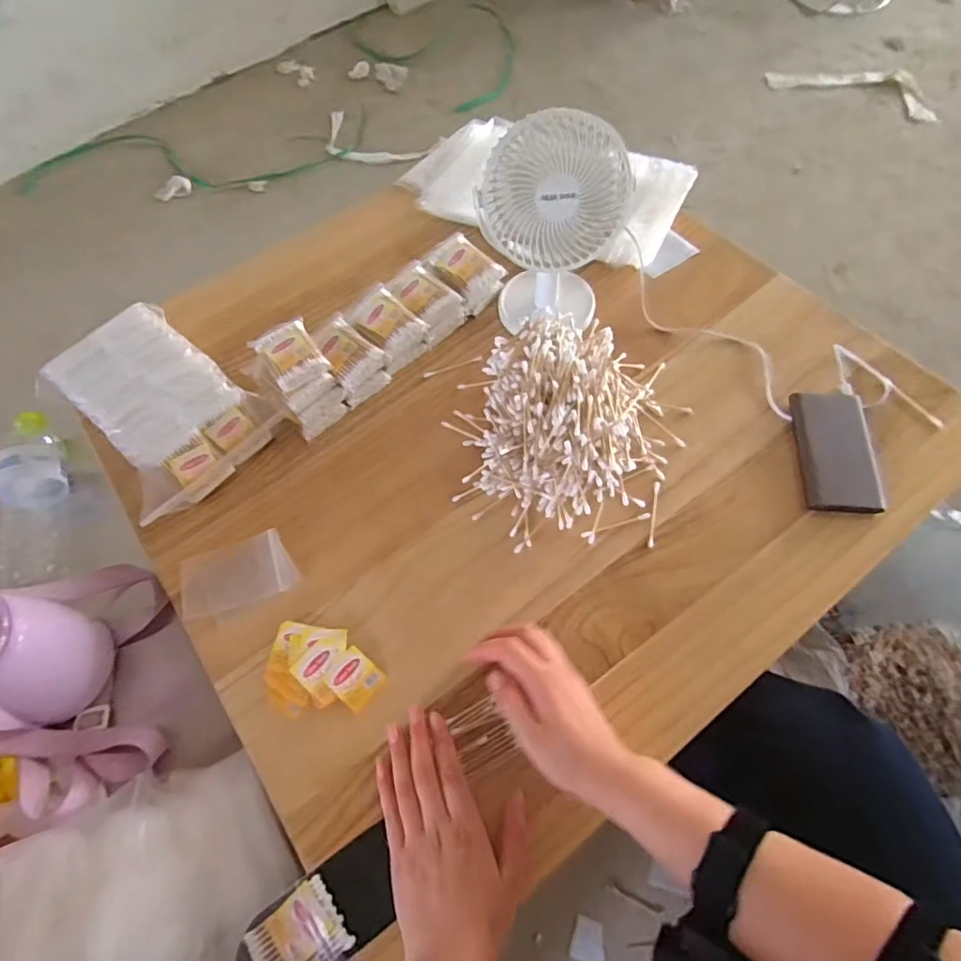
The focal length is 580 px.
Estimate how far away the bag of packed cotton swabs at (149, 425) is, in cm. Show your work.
Opposite edges: (108, 320), (219, 487)
True size ≈ 21.1 cm
Apparent size = sqrt((219 - 108)^2 + (487 - 320)^2) = 201 px
Depth = focal length * true size / apparent size = 580 * 21.1 / 201 = 60.9 cm
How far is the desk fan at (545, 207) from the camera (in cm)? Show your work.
Opposite edges: (574, 108), (576, 326)
True size ≈ 23.3 cm
Apparent size = sqrt((576 - 574)^2 + (326 - 108)^2) = 218 px
Depth = focal length * true size / apparent size = 580 * 23.3 / 218 = 62.0 cm
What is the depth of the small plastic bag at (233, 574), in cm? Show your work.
Opposite edges: (181, 608), (294, 563)
True size ≈ 11.7 cm
Apparent size = sqrt((294 - 181)^2 + (608 - 563)^2) = 122 px
Depth = focal length * true size / apparent size = 580 * 11.7 / 122 = 55.6 cm
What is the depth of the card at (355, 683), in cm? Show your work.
Opposite edges: (335, 657), (376, 691)
True size ≈ 4.7 cm
Apparent size = sqrt((376 - 335)^2 + (691 - 657)^2) = 53 px
Depth = focal length * true size / apparent size = 580 * 4.7 / 53 = 51.4 cm
